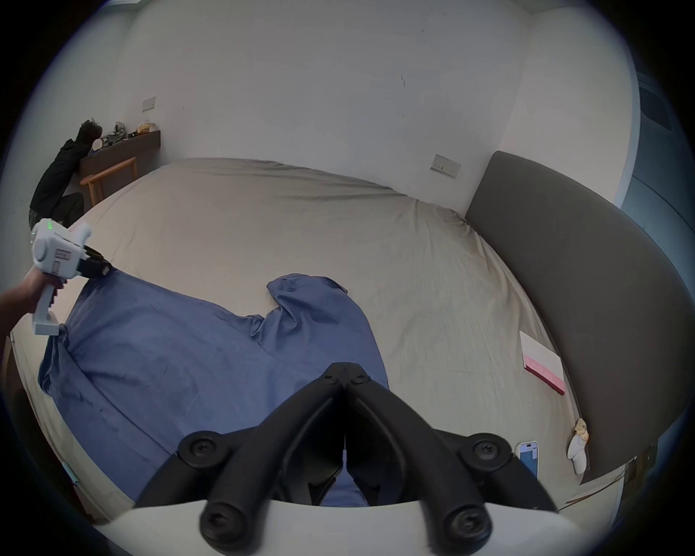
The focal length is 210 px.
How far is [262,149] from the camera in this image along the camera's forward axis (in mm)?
1001

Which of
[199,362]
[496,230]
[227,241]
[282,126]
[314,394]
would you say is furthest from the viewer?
[282,126]

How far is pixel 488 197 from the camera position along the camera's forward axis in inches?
36.17

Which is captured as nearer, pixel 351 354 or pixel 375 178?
pixel 351 354

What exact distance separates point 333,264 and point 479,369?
39.5 cm

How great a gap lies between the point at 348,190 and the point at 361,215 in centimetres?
26.8

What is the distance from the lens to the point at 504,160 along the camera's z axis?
2.551 feet

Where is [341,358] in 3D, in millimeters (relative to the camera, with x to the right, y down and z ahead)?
(-9, 124, 304)

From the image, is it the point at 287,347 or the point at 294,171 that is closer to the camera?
the point at 287,347

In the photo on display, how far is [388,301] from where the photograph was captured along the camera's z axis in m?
0.424

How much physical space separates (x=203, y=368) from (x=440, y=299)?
50.4cm

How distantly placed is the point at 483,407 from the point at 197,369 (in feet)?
1.576

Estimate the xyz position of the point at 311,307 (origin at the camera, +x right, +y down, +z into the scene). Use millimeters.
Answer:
(-62, 51, 346)

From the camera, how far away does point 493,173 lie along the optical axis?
0.871 meters

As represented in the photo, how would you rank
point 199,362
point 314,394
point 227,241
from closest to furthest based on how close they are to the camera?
point 314,394 → point 199,362 → point 227,241

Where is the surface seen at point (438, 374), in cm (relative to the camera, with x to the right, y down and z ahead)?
(16.1, 16.9, 31.5)

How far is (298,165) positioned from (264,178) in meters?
0.335

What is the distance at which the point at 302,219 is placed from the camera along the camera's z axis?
0.597 meters

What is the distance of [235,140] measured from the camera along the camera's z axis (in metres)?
0.949

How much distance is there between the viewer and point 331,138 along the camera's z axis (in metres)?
0.966

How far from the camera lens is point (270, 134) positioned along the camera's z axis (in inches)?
37.19

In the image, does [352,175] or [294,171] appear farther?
[352,175]

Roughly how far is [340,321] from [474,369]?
0.943ft
